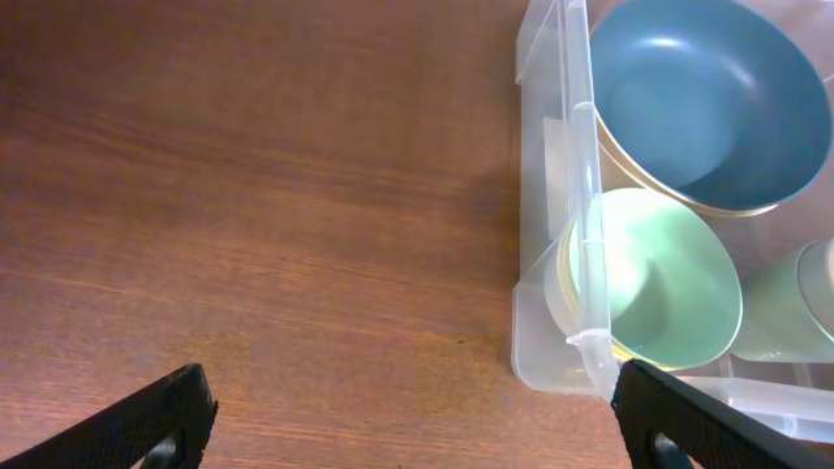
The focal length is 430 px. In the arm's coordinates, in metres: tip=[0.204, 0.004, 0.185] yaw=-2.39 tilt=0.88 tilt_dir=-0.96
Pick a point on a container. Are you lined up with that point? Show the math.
Container: at (779, 391)
Spot straight below the gripper: (364, 407)
Gap right in the picture ~ 0.196 m
Gap up in the picture ~ 0.006 m
Picture right, in the arm's axes = (cos(yaw), sin(yaw)) = (cos(-2.39), sin(-2.39)) = (-0.731, -0.683)
Picture up, in the arm's axes = (-sin(yaw), cos(yaw)) = (0.683, -0.731)
Move = gap right * picture right + gap up * picture up = 0.196 * (-0.731, -0.683) + 0.006 * (0.683, -0.731) = (-0.139, -0.138) m
New position = tip + move = (0.204, 0.004) + (-0.139, -0.138) = (0.065, -0.134) m
Distance to move = sqrt((-0.139)**2 + (-0.138)**2) = 0.196 m
Lined up (within 0.02 m)? 0.196 >= 0.02, so no
